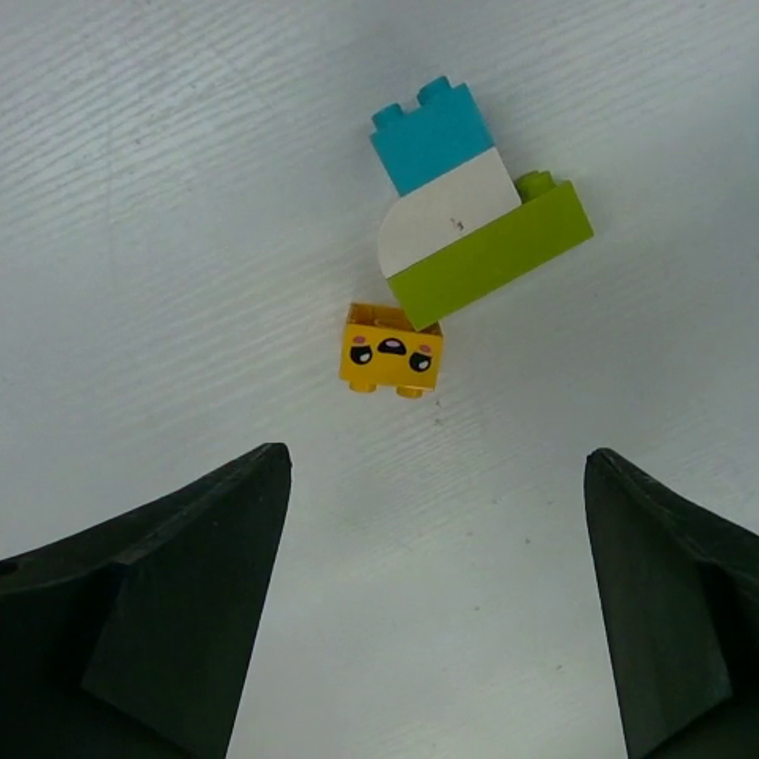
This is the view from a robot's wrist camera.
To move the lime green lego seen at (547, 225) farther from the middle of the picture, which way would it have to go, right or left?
right
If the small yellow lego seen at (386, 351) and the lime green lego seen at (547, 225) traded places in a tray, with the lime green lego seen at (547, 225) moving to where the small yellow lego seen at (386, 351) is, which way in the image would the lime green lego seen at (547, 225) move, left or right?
left
